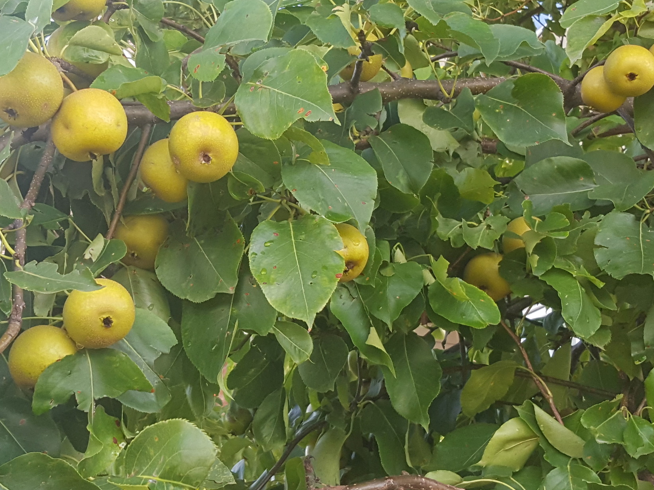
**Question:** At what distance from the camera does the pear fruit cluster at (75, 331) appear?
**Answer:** about 21.5 in

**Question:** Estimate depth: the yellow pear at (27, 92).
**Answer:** about 21.8 in

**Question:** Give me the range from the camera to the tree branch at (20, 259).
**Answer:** about 20.8 in

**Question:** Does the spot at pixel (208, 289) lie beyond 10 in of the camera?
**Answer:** yes

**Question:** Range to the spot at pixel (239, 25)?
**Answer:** about 23.7 in

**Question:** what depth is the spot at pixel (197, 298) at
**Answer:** about 23.4 in

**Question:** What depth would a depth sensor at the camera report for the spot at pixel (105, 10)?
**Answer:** about 24.8 in

